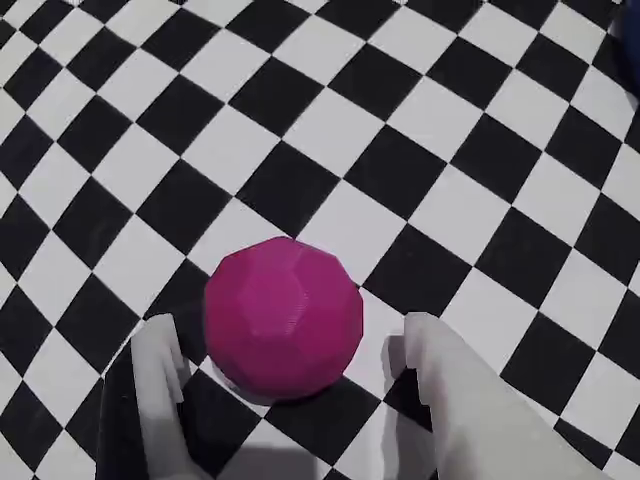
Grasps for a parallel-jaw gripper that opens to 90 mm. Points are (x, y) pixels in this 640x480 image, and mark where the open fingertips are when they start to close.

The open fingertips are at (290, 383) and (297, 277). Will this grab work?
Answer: No

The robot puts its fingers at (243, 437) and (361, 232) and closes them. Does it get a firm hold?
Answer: Yes

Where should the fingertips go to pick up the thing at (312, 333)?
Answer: [[190, 399], [391, 258]]

